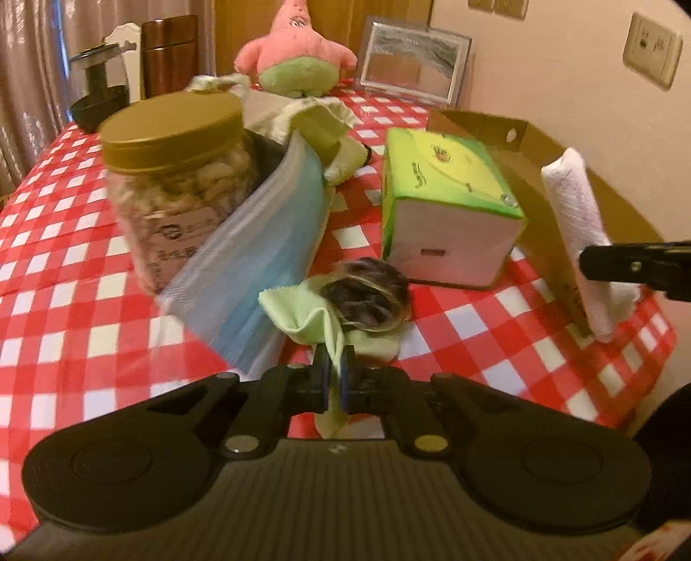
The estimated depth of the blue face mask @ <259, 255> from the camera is 16.7 centimeters.
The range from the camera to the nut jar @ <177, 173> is 14.6 centimeters.
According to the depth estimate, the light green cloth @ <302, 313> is 16.0 centimeters from the camera.
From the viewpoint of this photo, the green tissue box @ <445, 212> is 19.6 centimeters away.
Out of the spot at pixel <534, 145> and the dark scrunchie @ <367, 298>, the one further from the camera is the spot at pixel <534, 145>.
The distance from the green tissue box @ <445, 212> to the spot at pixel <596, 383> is 19.2 centimeters.
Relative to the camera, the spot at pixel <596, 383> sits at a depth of 18.7 centimeters.
